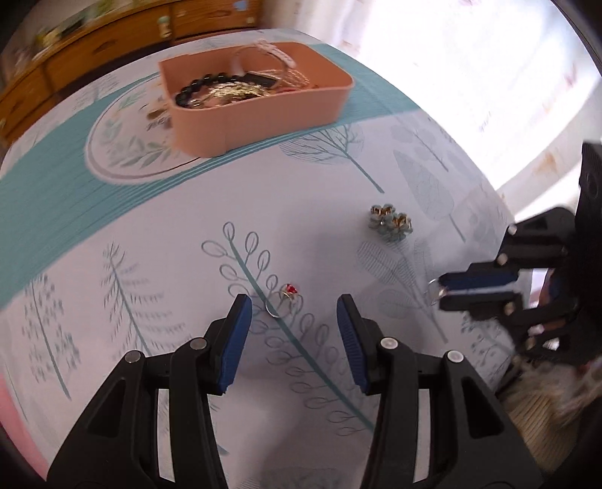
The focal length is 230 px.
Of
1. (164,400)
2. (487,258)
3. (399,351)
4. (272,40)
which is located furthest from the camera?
(272,40)

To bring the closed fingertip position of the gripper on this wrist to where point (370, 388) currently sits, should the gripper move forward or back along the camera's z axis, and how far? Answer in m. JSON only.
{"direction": "back", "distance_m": 0.067}

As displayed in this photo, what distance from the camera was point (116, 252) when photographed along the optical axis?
0.13 m

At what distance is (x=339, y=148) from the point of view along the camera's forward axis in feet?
0.66

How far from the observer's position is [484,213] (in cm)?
21.5

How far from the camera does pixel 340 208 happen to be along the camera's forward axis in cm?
17.4

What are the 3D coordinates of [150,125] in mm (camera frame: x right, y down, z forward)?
(-146, -112, 181)

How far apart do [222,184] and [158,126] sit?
10.7 cm

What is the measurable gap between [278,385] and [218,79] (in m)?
0.28

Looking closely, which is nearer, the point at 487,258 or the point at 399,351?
the point at 399,351

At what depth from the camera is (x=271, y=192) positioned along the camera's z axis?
170mm

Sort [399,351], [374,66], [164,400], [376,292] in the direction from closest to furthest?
[399,351] → [164,400] → [376,292] → [374,66]

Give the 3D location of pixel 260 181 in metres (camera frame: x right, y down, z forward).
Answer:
(-0.026, -0.042, 0.172)

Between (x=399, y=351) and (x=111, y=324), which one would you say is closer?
(x=399, y=351)

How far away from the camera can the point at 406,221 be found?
162mm

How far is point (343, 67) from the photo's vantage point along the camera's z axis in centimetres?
29.2

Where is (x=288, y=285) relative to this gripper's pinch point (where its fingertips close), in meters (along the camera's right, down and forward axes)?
(-0.004, -0.005, 0.010)

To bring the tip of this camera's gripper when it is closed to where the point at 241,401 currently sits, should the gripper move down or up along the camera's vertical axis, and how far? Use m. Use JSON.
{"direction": "down", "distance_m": 0.063}

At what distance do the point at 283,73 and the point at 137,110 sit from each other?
16.9cm

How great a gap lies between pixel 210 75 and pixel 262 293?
231mm

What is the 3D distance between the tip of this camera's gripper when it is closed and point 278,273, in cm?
2.2

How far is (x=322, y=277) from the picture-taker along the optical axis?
15.0cm

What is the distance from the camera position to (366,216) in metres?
0.18

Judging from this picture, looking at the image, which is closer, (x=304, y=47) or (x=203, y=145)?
(x=203, y=145)

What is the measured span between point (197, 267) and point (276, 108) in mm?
132

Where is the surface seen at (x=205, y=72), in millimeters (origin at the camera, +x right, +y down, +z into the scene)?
(-101, -185, 198)

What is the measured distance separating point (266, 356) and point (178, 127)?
172mm
